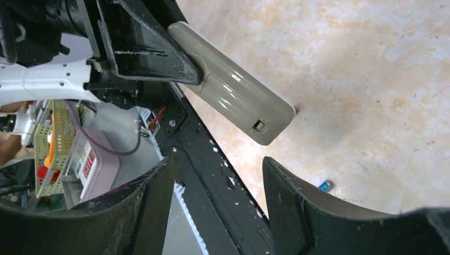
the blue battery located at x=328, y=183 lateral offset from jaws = 12 centimeters right
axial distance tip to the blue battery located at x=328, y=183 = 4 centimeters
